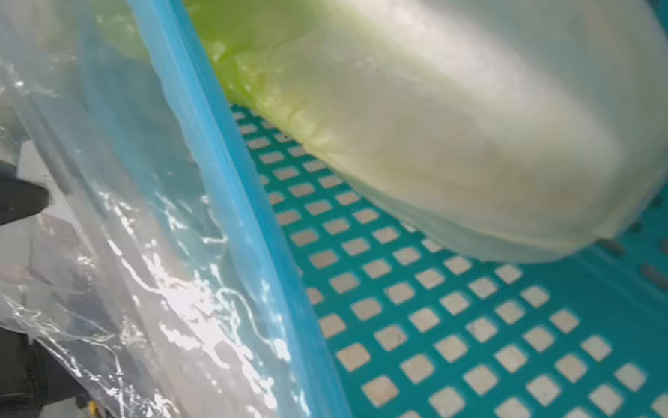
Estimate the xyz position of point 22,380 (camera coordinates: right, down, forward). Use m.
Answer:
(-0.277, 0.142, 0.427)

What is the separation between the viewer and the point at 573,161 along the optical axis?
0.394ft

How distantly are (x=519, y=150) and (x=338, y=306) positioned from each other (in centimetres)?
6.8

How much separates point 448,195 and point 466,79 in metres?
0.028

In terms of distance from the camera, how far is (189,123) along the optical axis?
94mm

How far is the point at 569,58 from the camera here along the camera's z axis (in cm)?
12.1

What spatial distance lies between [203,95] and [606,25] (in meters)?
0.098

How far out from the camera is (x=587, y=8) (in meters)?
0.126

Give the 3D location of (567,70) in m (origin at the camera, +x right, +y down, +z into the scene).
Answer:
(0.053, -0.030, 0.120)

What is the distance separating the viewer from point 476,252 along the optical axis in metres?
0.165

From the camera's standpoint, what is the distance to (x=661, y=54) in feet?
0.423

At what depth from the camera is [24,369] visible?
1.422 ft

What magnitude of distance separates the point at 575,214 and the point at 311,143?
0.224 feet

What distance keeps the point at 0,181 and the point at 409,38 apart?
0.632ft

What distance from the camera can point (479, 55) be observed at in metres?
0.118

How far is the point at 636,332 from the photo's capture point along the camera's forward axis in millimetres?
160

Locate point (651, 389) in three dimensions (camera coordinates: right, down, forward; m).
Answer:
(0.087, 0.046, 0.150)

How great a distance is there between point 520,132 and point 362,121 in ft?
0.126
